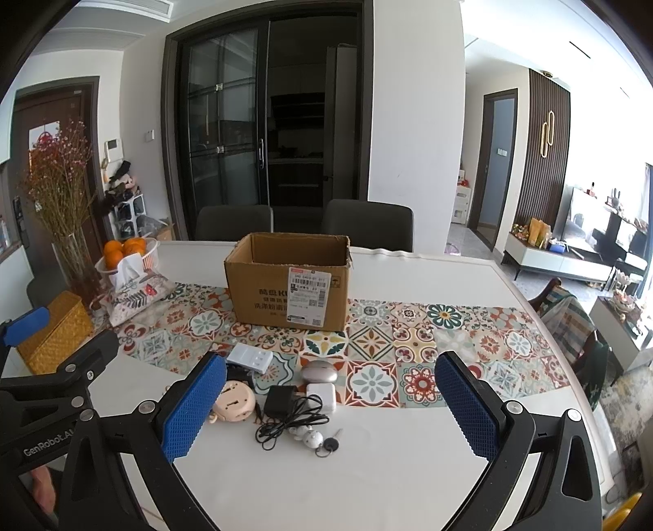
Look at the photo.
- What would you say the width of the cardboard box at column 307, row 268 is?
- I'd estimate 231mm.
- Of the two, the cardboard box at column 307, row 268 and the pinkish oval gadget, which one is farther back?
- Probably the cardboard box.
- Give an estimate of the distance between the pinkish oval gadget at column 234, row 404 and the white charger block at column 255, row 358.
- They're about 112mm apart.
